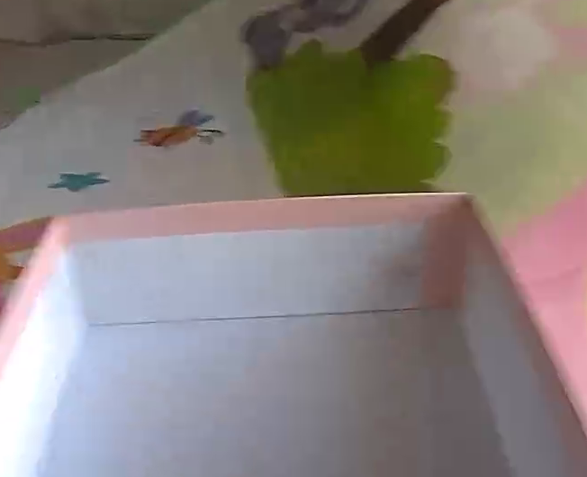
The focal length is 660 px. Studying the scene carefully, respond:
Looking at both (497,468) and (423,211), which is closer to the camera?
(497,468)

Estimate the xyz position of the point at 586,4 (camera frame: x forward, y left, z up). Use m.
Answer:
(0.381, -0.186, 0.153)

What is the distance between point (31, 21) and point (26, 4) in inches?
1.68

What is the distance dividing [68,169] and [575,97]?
0.39m

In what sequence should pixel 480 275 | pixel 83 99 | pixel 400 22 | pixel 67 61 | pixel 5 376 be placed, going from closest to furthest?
1. pixel 5 376
2. pixel 480 275
3. pixel 400 22
4. pixel 83 99
5. pixel 67 61

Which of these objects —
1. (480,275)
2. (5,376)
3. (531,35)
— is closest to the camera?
(5,376)

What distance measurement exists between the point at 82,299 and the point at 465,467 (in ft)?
0.65

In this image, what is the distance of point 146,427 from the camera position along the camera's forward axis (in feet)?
0.88

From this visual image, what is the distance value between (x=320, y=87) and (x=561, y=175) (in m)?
0.23

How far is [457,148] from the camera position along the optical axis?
1.278 ft

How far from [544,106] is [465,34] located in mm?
91

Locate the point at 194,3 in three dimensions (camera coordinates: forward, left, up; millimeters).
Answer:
(1186, 175, 440)

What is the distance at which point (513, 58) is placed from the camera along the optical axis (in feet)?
1.29

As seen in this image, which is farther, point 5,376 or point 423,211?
point 423,211

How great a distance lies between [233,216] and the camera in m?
0.30

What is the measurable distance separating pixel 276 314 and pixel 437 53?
221 millimetres

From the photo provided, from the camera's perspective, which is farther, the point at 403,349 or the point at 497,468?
the point at 403,349

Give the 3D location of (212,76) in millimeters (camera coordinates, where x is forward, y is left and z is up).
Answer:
(643, 77, 160)

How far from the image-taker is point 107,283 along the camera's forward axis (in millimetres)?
319

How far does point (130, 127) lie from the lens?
23.84 inches

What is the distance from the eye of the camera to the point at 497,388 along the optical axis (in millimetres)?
261

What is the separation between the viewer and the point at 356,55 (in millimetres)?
501

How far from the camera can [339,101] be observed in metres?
0.49
